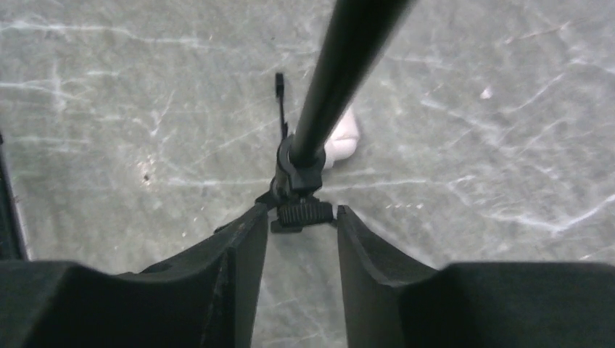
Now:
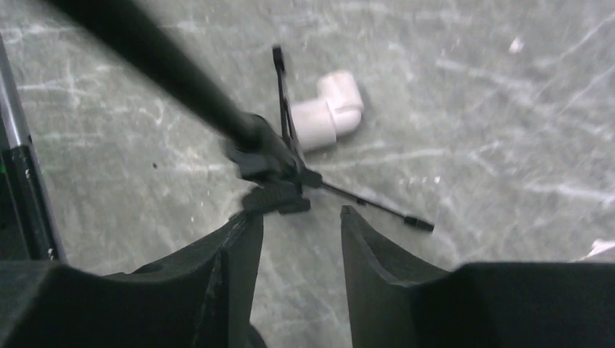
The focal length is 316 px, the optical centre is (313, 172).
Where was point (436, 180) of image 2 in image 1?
[419, 206]
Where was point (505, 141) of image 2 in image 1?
[477, 175]
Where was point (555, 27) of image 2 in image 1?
[516, 82]
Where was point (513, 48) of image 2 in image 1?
[484, 95]
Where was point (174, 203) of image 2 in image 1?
[165, 217]
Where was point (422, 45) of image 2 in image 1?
[410, 85]
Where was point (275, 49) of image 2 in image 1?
[278, 74]
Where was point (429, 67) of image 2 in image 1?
[415, 104]
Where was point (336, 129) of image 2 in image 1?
[334, 155]
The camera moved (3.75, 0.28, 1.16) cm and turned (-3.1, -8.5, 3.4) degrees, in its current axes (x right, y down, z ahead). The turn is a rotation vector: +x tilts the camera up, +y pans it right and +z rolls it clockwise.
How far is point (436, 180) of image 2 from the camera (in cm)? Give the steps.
Match in image 1: (419, 206)
Lens distortion: small
Corrected for the turn = (419, 206) rotated by (3.1, 8.5, -3.4) degrees = (475, 182)
Parallax in x = 475 - 436 = 39 px
Pixels from centre = 475 - 313 = 162 px
Depth = (focal length * move right - pixels from centre * move ahead) / parallax = (316 * 3.75 - 162 * 1.16) / 39 = (1185 - 187.92) / 39 = 997.08 / 39 = 25.6 cm
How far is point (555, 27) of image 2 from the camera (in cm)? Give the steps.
Match in image 1: (516, 82)
Lens distortion: small
Corrected for the turn = (516, 82) rotated by (3.1, 8.5, -3.4) degrees = (587, 36)
Parallax in x = 587 - 555 = 32 px
Pixels from centre = 587 - 313 = 274 px
Depth = (focal length * move right - pixels from centre * move ahead) / parallax = (316 * 3.75 - 274 * 1.16) / 32 = (1185 - 317.84) / 32 = 867.16 / 32 = 27.1 cm
